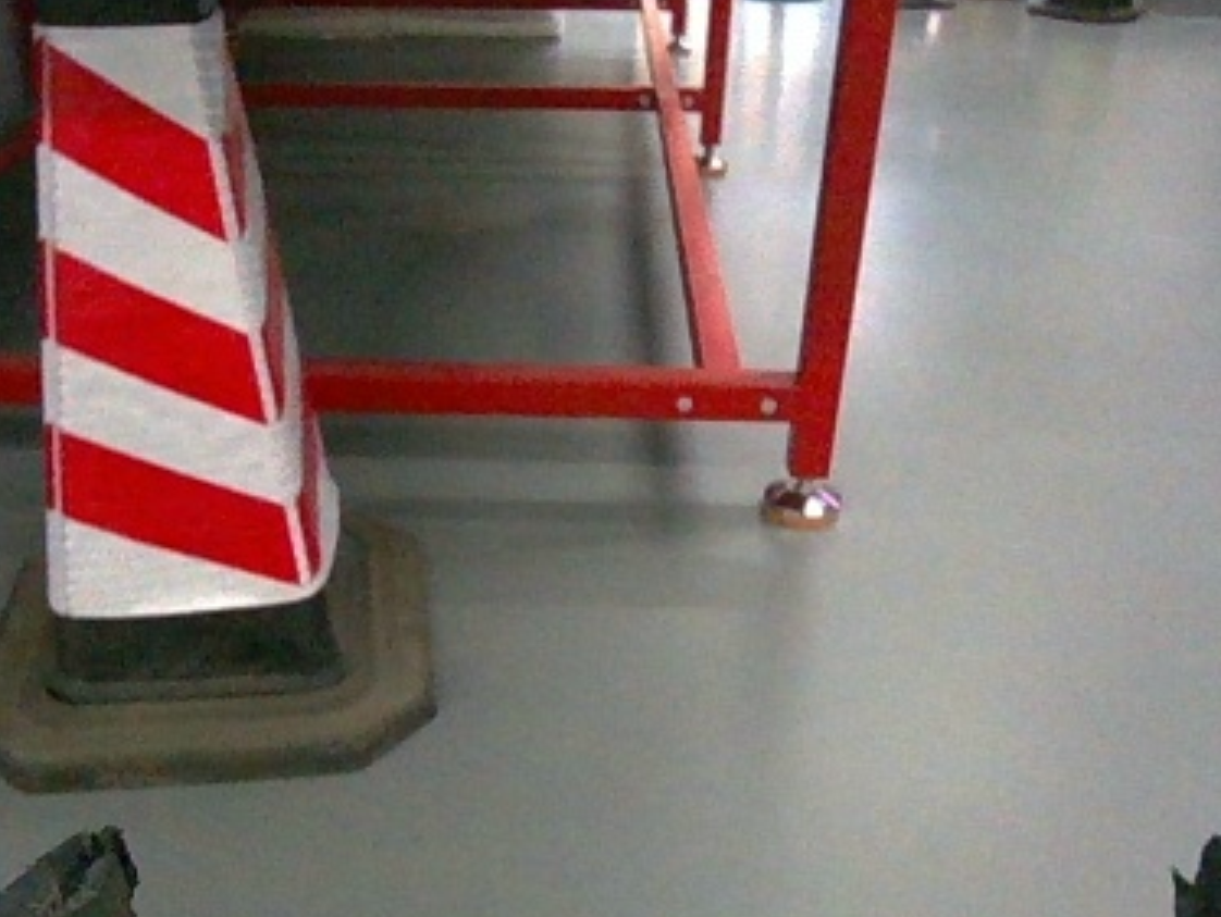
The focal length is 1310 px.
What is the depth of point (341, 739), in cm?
99.7
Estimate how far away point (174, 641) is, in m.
1.012
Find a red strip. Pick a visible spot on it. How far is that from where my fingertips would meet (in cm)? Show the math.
Where the fingertips would meet: pixel (645, 870), depth ≈ 10.1 cm
Red strip: pixel (112, 135), depth ≈ 86.1 cm
Forward = object depth - fingertip depth = 86.1 - 10.1 = 76.0 cm
Right of the fingertips ≈ -28.4 cm
Down from the fingertips ≈ -31.4 cm
Straight-line distance = √(forward² + right² + down²) = √(76.0² + (-28.4)² + (-31.4)²) = 87.0 cm
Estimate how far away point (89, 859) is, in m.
0.098
